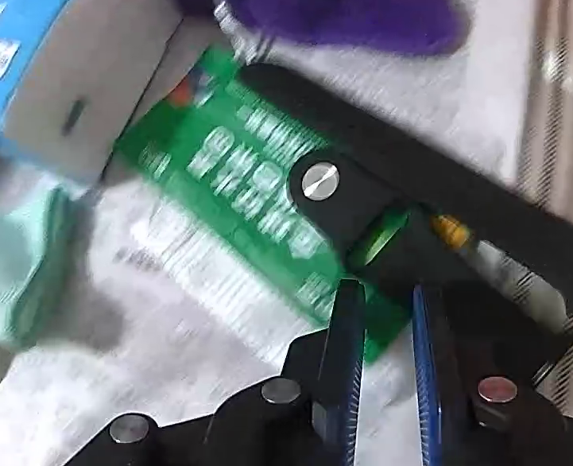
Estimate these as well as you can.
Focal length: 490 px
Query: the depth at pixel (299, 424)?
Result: 8 cm
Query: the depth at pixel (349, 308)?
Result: 11 cm
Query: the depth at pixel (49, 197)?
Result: 18 cm
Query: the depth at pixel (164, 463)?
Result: 8 cm
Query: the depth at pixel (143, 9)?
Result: 18 cm
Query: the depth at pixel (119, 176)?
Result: 18 cm
